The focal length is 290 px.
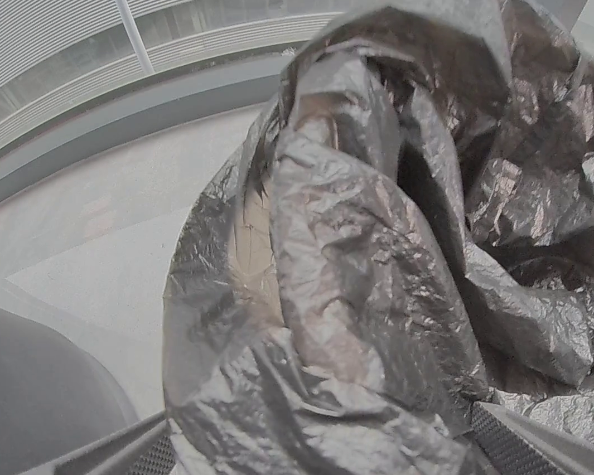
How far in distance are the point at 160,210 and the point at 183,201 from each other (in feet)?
0.105

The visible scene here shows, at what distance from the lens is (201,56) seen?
0.439 metres

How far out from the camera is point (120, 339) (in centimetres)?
28.2

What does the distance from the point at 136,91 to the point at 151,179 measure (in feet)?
0.571

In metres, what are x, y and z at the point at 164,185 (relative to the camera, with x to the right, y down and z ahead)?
(-0.179, -0.071, 0.379)

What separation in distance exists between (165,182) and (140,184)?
39 mm

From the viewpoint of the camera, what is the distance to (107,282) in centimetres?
31.6

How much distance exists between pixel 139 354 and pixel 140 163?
0.892ft

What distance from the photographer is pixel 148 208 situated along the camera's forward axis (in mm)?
364

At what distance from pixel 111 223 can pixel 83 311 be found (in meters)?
0.120

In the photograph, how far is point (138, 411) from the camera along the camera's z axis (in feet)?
0.800

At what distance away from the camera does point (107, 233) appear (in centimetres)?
35.0

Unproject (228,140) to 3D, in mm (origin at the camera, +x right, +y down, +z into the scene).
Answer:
(-99, -140, 412)

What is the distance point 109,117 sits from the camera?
39.9 centimetres

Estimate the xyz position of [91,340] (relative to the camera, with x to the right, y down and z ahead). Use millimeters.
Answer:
(-236, 110, 282)

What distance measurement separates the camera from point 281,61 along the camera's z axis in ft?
1.426

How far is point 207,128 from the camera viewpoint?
42.8cm
